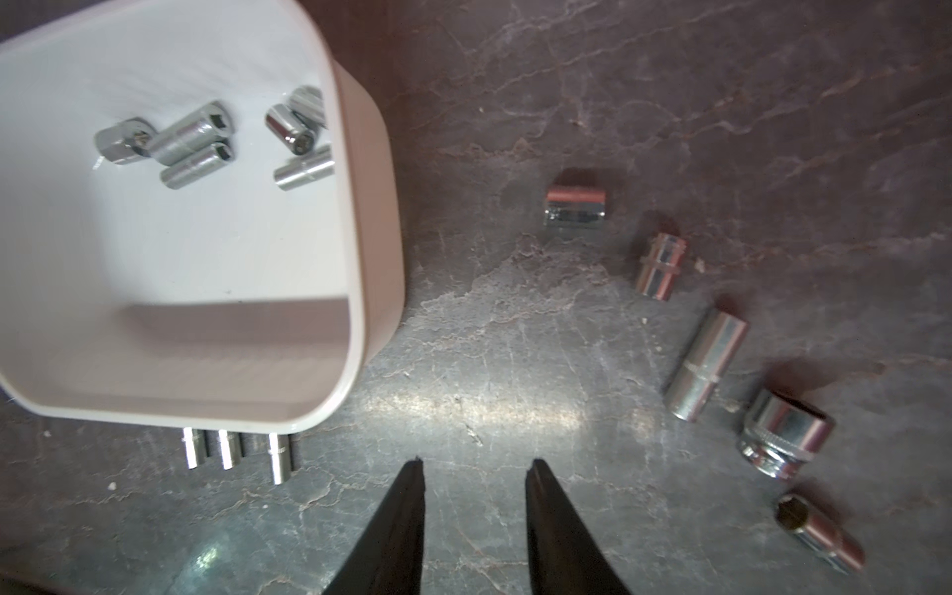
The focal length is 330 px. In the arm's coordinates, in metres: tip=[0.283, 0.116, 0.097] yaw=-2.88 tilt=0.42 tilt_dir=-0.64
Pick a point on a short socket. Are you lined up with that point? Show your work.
Short socket: pixel (124, 139)
Where the gripper would land: (516, 371)
Gap right in the picture ≈ -0.240 m
Gap up in the picture ≈ 0.121 m
Picture right, in the arm's axes = (cos(yaw), sin(yaw)) = (cos(-2.88), sin(-2.88)) = (-0.966, -0.259)
Picture up, in the arm's axes = (-sin(yaw), cos(yaw)) = (0.259, -0.966)
Move = gap right × picture right + gap up × picture up = -0.240 × (-0.966, -0.259) + 0.121 × (0.259, -0.966) = (0.263, -0.055) m
New position = tip + move = (0.283, 0.116) + (0.263, -0.055) = (0.546, 0.061) m
Length of the move = √(0.263² + (-0.055)²) = 0.269 m
Lined up (within 0.02 m)? 0.269 ≥ 0.02, so no
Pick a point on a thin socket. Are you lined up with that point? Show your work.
Thin socket: pixel (203, 127)
Where the gripper would land: (516, 371)
Gap right in the picture ≈ -0.174 m
Gap up in the picture ≈ 0.122 m
Picture right, in the arm's axes = (cos(yaw), sin(yaw)) = (cos(-2.88), sin(-2.88)) = (-0.966, -0.259)
Picture up, in the arm's axes = (-sin(yaw), cos(yaw)) = (0.259, -0.966)
Move = gap right × picture right + gap up × picture up = -0.174 × (-0.966, -0.259) + 0.122 × (0.259, -0.966) = (0.200, -0.073) m
New position = tip + move = (0.283, 0.116) + (0.200, -0.073) = (0.483, 0.043) m
Length of the move = √(0.200² + (-0.073)²) = 0.213 m
Lined up (within 0.02 m)? 0.213 ≥ 0.02, so no
